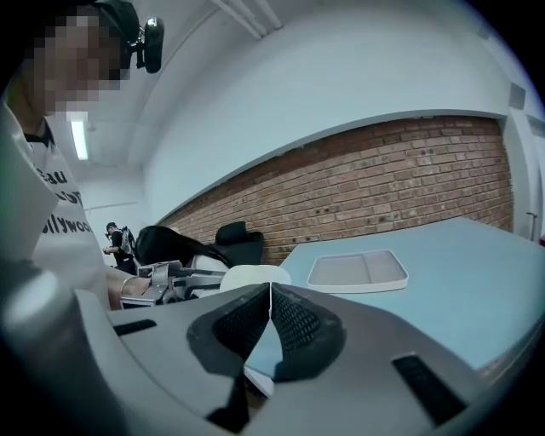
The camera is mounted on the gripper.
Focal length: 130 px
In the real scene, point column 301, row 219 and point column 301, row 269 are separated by 44.0 centimeters, point to point.
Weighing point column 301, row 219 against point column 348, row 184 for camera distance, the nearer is point column 348, row 184.
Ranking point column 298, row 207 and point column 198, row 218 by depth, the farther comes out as point column 198, row 218.
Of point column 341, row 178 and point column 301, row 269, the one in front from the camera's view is point column 301, row 269.
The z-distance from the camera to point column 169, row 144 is 146.5 centimeters.
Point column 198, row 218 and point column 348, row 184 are 168.3 centimeters apart.
